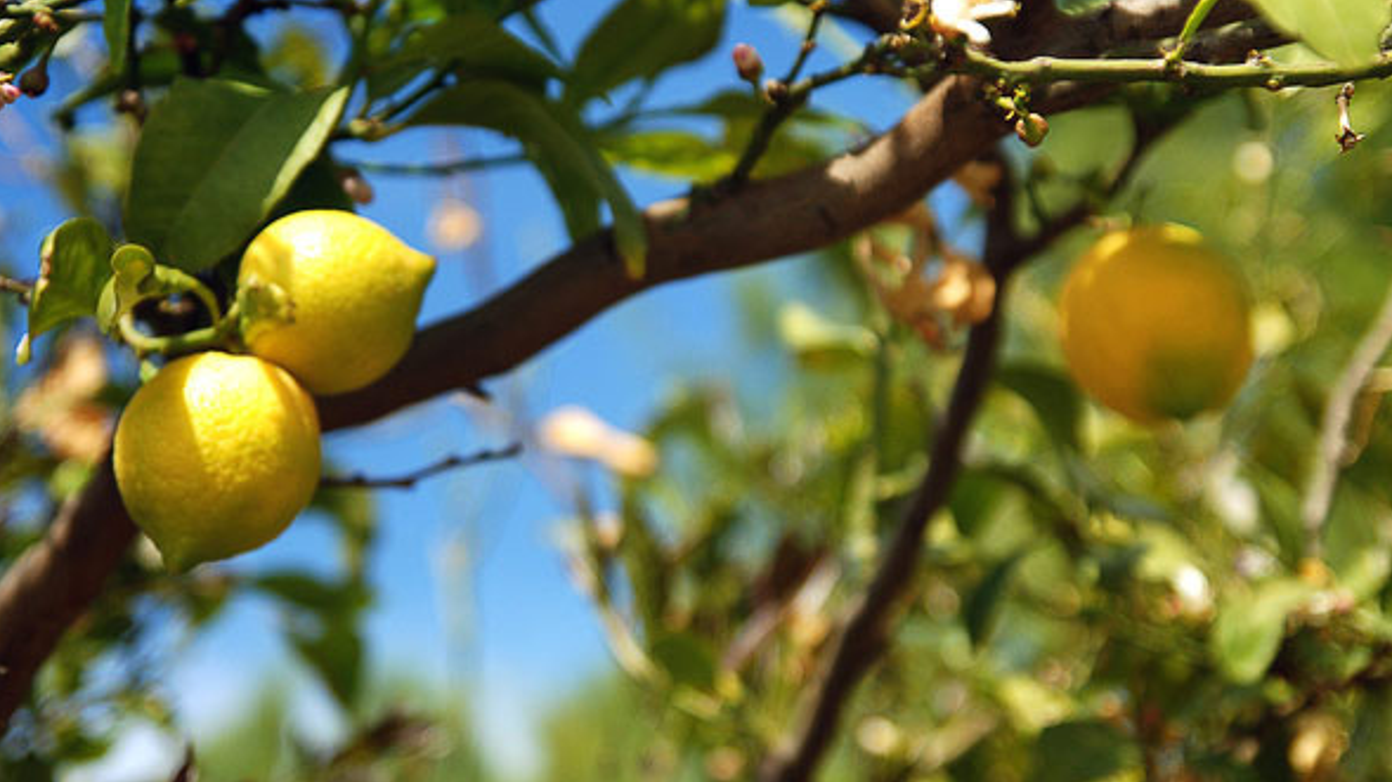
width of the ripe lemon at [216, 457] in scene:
5.8 centimetres.
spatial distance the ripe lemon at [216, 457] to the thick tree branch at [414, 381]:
10.6 centimetres.
